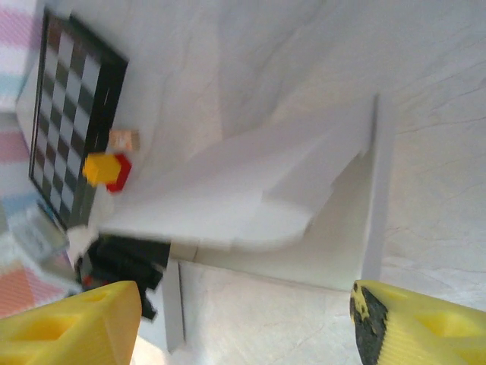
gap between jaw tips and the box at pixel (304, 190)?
Distance from the fingertips to the box at pixel (304, 190): 6.1 centimeters.
